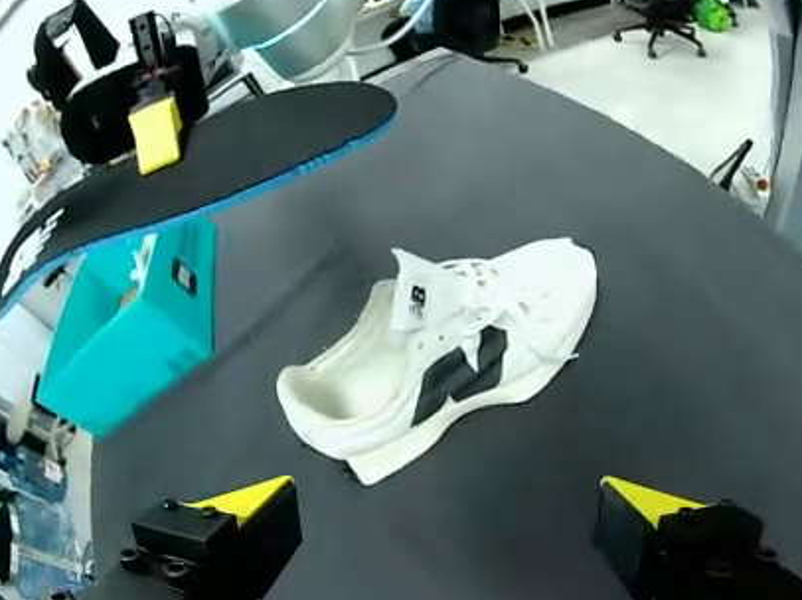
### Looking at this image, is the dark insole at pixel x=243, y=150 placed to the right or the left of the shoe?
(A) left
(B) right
(A) left

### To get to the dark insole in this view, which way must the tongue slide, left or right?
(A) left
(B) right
(A) left

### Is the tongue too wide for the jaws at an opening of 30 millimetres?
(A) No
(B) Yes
(B) Yes

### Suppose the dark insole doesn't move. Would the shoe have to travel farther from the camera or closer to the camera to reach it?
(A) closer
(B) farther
(A) closer

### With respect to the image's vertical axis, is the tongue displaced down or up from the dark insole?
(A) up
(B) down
(B) down

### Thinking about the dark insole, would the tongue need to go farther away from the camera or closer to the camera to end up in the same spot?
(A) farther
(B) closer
(B) closer

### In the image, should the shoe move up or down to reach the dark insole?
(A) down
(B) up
(B) up

